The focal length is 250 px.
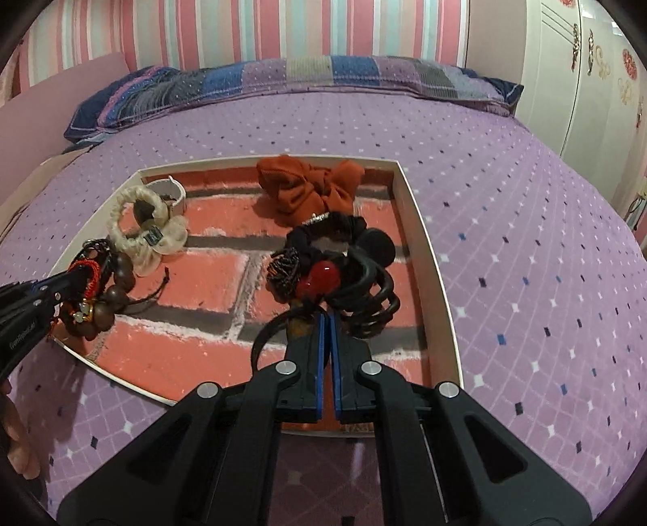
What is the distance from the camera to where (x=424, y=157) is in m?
0.32

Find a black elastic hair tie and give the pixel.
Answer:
[263,336]

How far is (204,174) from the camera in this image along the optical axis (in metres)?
0.26

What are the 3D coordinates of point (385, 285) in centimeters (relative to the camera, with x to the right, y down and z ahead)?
(3.3, 1.4, 12.7)

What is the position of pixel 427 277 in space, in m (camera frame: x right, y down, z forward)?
(0.067, 0.013, 0.150)

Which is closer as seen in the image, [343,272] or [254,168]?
[343,272]

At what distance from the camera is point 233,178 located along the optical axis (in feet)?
0.87

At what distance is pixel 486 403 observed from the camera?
0.10m

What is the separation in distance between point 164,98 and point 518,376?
4.023 feet

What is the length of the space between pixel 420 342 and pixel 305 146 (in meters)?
0.31

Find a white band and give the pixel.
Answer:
(177, 189)

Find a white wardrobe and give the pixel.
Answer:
(586,101)

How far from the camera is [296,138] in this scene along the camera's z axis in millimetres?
366

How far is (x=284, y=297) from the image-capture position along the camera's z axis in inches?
6.40

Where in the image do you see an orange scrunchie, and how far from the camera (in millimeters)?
(307, 189), 204 millimeters

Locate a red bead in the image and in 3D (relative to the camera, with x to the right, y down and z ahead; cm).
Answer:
[320, 275], at (-0.1, 1.0, 13.3)

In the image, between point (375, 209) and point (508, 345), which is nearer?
point (508, 345)

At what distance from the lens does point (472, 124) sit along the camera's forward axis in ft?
1.71

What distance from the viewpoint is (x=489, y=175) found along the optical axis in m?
0.30

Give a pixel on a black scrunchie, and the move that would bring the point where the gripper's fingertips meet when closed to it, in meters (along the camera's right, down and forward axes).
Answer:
(336, 226), offset (0.009, -0.060, 0.060)

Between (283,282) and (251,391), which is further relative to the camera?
(283,282)

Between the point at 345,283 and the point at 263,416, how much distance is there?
0.09m

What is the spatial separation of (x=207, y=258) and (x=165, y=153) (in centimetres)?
34.3
